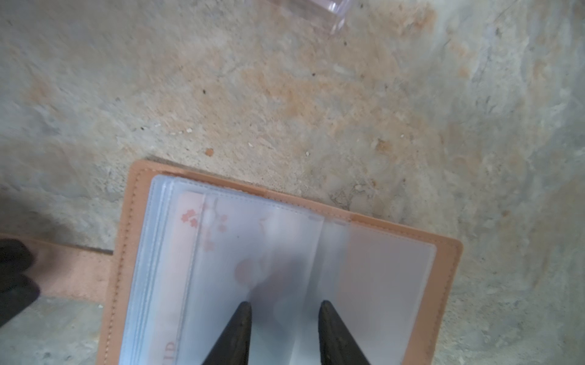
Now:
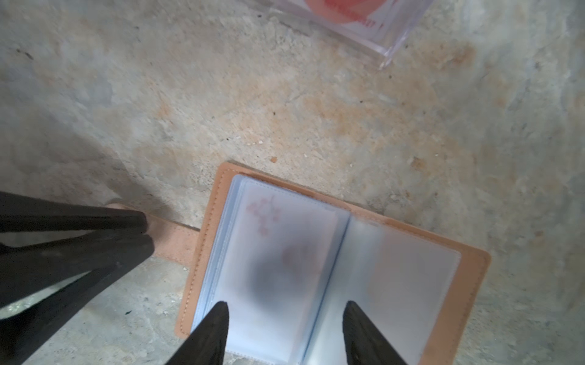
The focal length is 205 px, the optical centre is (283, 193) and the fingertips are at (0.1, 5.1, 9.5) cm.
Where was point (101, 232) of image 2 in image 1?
out of view
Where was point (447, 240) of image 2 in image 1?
[419, 232]
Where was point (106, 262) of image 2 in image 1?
out of view
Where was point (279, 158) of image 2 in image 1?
[216, 150]
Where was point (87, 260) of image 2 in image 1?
out of view
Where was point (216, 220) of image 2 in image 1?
[135, 238]
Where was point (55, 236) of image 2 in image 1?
out of view
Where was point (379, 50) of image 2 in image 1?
[331, 7]
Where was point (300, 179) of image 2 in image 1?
[246, 174]
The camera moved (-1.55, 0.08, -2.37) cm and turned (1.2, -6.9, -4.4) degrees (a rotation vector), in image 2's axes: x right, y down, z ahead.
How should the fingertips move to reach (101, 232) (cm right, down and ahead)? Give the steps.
Same point in image 1: out of view, so can't triangulate
Estimated depth ≈ 10.4 cm
Right of the camera ≈ -9.2 cm
Down from the camera ≈ 1.8 cm
Offset = (right, down, depth) - fingertips = (-9.2, 1.8, 10.4) - (0.1, 5.1, 9.5) = (-9.3, -3.3, 0.9) cm
Between the fingers? no
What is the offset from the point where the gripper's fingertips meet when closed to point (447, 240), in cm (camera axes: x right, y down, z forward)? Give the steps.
Same point in image 1: (419, 232)
Lens distortion: small, but non-square pixels can throw off triangulation
Estimated depth ≈ 13.0 cm
Right of the camera ≈ 10.4 cm
Down from the camera ≈ 2.7 cm
Offset = (right, down, depth) - fingertips = (10.4, 2.7, 13.0) - (0.1, 5.1, 9.5) = (10.3, -2.4, 3.5) cm
Between the fingers? no
